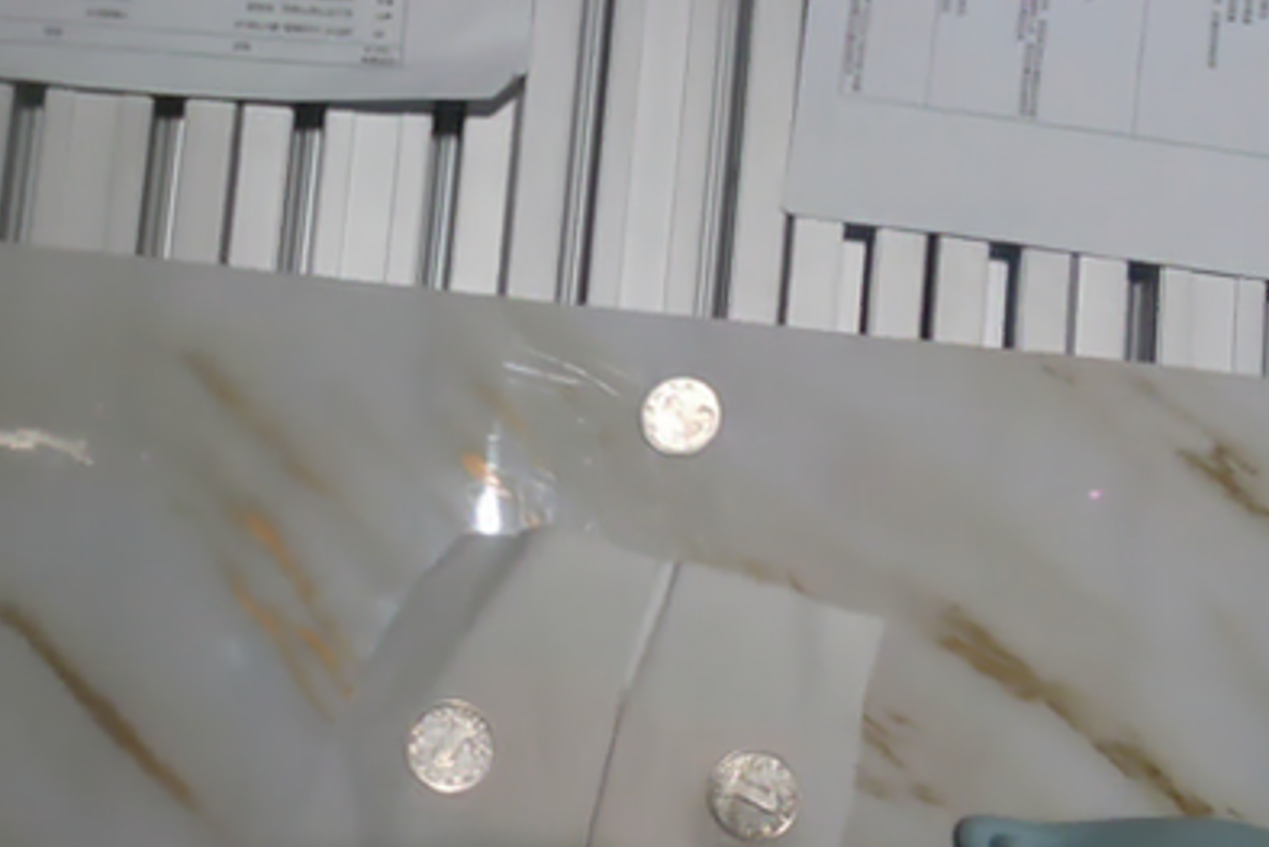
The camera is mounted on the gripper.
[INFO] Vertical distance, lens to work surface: 45.3cm
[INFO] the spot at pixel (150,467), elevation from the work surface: 0.0cm
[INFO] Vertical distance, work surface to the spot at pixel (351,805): 4.1cm
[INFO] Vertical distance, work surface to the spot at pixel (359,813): 4.3cm
